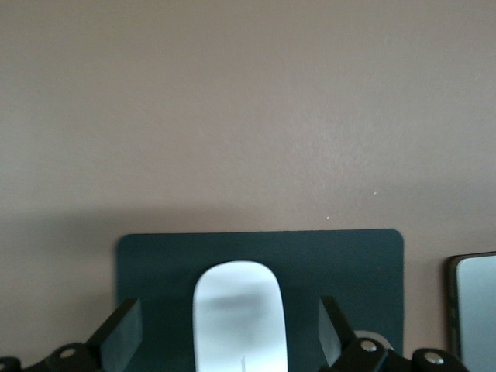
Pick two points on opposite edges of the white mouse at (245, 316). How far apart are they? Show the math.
Physical size ≈ 6.0 cm
Endpoints: (192, 316), (284, 316)
Apparent size = 284 - 192 = 92 px
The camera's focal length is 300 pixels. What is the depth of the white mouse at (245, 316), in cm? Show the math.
Depth = focal length · physical size / apparent size = 300 · 6.0 / 92 = 19.6 cm
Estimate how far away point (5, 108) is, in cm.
19.7
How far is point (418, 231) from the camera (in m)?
0.226
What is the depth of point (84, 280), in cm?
20.3
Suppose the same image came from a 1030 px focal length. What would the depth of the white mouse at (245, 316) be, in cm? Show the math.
Depth = focal length · physical size / apparent size = 1030 · 6.0 / 92 = 67.2 cm
